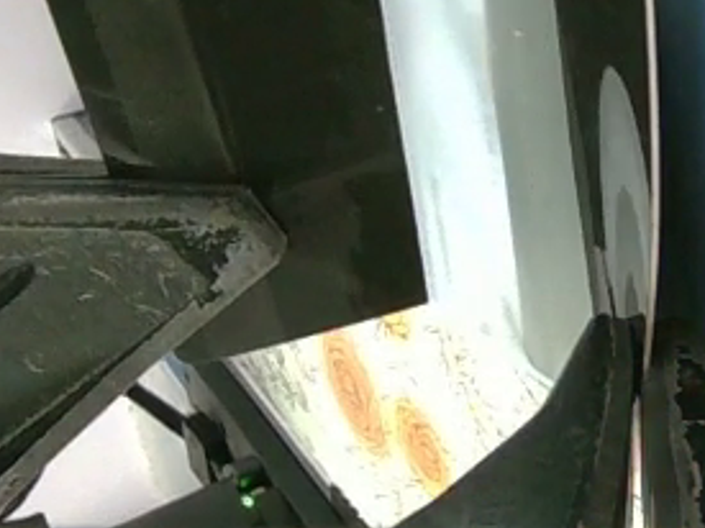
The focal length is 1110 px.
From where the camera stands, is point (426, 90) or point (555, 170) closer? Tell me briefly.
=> Point (555, 170) is closest.
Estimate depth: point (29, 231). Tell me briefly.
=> Depth: 18.3 centimetres.
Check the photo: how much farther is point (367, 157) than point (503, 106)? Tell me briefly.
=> The gap is 2.7 centimetres.
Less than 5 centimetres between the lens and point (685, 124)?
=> no
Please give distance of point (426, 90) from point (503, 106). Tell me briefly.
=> It comes to 2.1 centimetres.
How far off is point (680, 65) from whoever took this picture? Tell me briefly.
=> Around 12.5 centimetres.
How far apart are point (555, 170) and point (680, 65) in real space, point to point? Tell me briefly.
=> It's about 3.4 centimetres.
